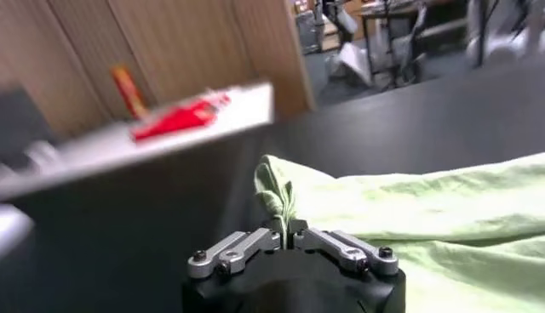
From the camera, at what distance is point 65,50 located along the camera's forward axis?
56.65 inches

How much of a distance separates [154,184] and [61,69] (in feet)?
4.537

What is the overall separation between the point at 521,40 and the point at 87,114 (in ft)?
10.473

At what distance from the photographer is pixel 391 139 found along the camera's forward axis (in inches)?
16.50

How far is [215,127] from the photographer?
28.85 inches

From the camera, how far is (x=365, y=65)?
3169 mm

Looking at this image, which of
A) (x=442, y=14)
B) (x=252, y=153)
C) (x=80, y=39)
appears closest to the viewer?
(x=252, y=153)

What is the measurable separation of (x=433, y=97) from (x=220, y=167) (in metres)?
0.405

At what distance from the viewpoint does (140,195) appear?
500 mm

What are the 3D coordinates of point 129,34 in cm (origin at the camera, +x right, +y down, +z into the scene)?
(-62.1, -53.4, 120.5)

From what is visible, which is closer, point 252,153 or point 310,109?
point 252,153

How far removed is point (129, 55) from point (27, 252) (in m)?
1.083

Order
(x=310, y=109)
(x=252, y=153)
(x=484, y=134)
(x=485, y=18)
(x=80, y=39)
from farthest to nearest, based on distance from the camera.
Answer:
(x=485, y=18)
(x=80, y=39)
(x=310, y=109)
(x=252, y=153)
(x=484, y=134)

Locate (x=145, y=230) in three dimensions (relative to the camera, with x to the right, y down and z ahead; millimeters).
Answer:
(-181, 104, 394)

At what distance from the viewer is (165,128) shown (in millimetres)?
799

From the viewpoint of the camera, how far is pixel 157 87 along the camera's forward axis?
1.321m

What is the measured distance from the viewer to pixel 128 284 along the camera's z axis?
0.312 metres

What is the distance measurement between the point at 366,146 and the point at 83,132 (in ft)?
4.021

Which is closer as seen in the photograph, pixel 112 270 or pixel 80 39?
pixel 112 270

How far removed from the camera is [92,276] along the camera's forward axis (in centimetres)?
34.4

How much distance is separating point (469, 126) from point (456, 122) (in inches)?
0.81

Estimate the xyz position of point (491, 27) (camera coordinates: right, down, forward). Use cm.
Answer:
(212.6, -125.9, 268.8)

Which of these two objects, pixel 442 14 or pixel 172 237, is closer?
pixel 172 237
